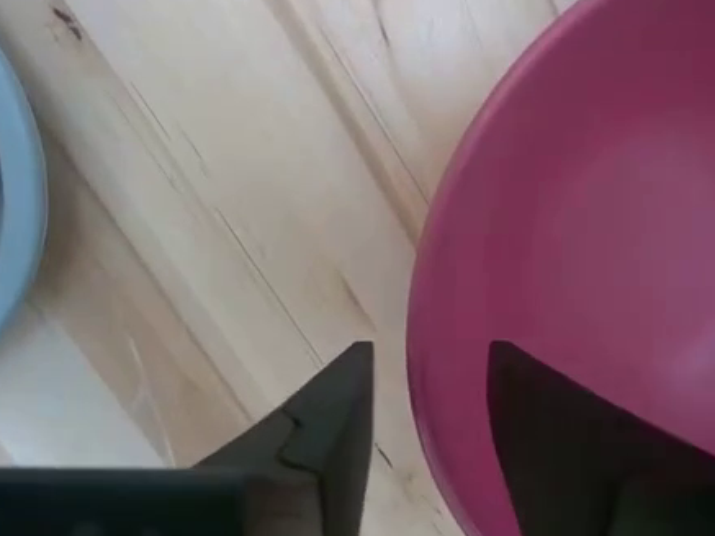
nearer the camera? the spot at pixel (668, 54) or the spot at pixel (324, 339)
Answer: spot at pixel (668, 54)
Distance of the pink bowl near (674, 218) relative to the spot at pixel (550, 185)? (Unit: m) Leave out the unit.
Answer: 0.044
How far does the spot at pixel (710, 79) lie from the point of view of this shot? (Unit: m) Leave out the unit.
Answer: 0.136
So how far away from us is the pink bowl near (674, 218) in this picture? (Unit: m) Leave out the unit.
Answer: 0.158
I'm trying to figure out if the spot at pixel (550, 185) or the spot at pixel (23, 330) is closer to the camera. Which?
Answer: spot at pixel (550, 185)
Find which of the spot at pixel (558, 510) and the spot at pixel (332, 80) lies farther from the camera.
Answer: spot at pixel (332, 80)
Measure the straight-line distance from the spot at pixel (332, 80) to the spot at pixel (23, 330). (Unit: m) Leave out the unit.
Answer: 0.132
